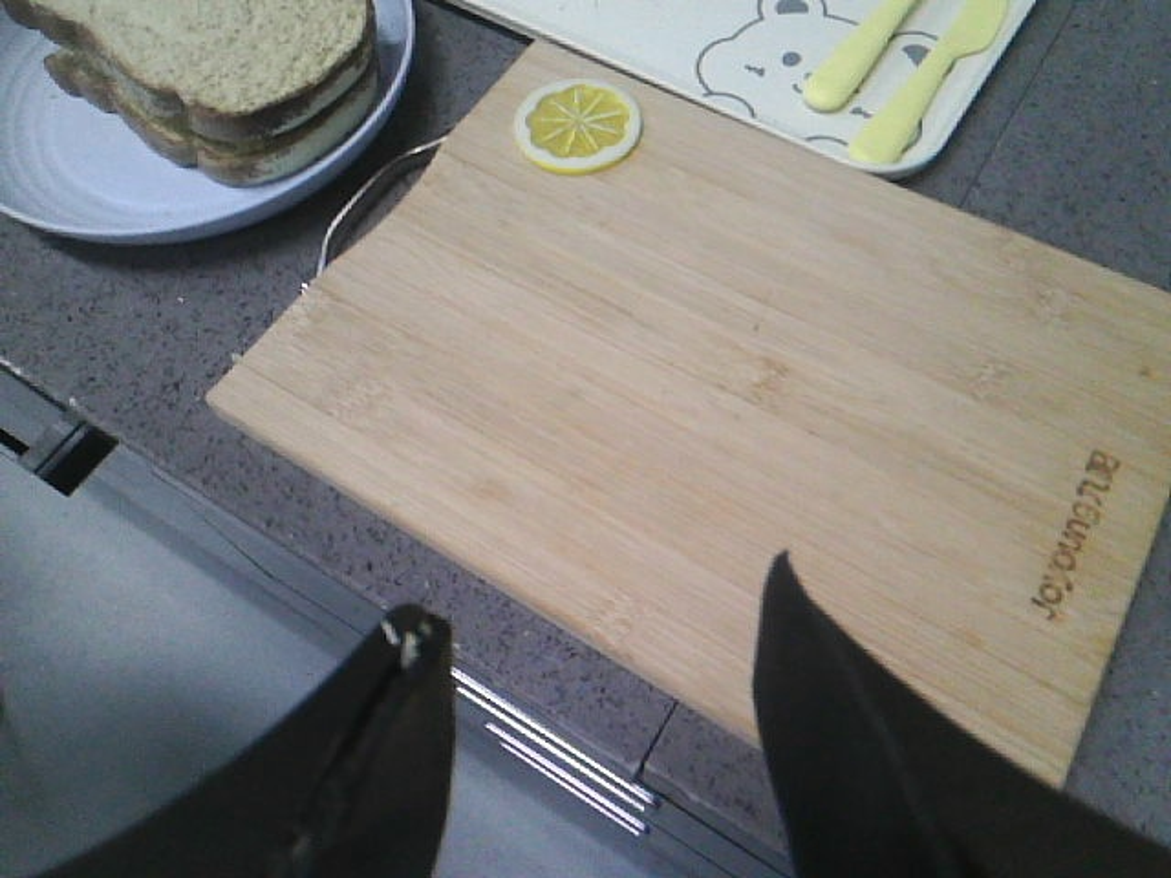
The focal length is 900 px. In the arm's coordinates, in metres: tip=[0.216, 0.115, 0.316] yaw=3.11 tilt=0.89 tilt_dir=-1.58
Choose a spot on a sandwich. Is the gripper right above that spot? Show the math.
Sandwich: at (242, 90)
Where the gripper would land: (619, 832)
Error right in the image ~ -0.151 m
Error up in the image ~ 0.288 m
Image right, in the arm's axes = (cos(yaw), sin(yaw)) = (cos(3.11), sin(3.11)) = (-1.000, 0.032)
Image up, in the arm's axes = (-sin(yaw), cos(yaw)) = (-0.032, -1.000)
Move = error right * image right + error up * image up = -0.151 * (-1.000, 0.032) + 0.288 * (-0.032, -1.000) = (0.142, -0.293) m
New position = tip + move = (0.216, 0.115) + (0.142, -0.293) = (0.358, -0.178) m
Length of the move = sqrt(0.142**2 + (-0.293)**2) = 0.326 m
Lined up (within 0.02 m)? 0.326 >= 0.02, so no
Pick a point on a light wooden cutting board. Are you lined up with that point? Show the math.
Light wooden cutting board: at (701, 357)
Where the gripper would land: (619, 832)
Error right in the image ~ 0.039 m
Error up in the image ~ 0.169 m
Image right, in the arm's axes = (cos(yaw), sin(yaw)) = (cos(3.11), sin(3.11)) = (-1.000, 0.032)
Image up, in the arm's axes = (-sin(yaw), cos(yaw)) = (-0.032, -1.000)
Move = error right * image right + error up * image up = 0.039 * (-1.000, 0.032) + 0.169 * (-0.032, -1.000) = (-0.044, -0.168) m
New position = tip + move = (0.216, 0.115) + (-0.044, -0.168) = (0.172, -0.053) m
Length of the move = sqrt((-0.044)**2 + (-0.168)**2) = 0.174 m
Lined up (within 0.02 m)? 0.174 >= 0.02, so no
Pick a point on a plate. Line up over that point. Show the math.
Plate: at (79, 174)
Where the gripper would land: (619, 832)
Error right in the image ~ -0.248 m
Error up in the image ~ 0.291 m
Image right, in the arm's axes = (cos(yaw), sin(yaw)) = (cos(3.11), sin(3.11)) = (-1.000, 0.032)
Image up, in the arm's axes = (-sin(yaw), cos(yaw)) = (-0.032, -1.000)
Move = error right * image right + error up * image up = -0.248 * (-1.000, 0.032) + 0.291 * (-0.032, -1.000) = (0.239, -0.299) m
New position = tip + move = (0.216, 0.115) + (0.239, -0.299) = (0.455, -0.184) m
Length of the move = sqrt(0.239**2 + (-0.299)**2) = 0.383 m
Lined up already (within 0.02 m)? 0.383 >= 0.02, so no
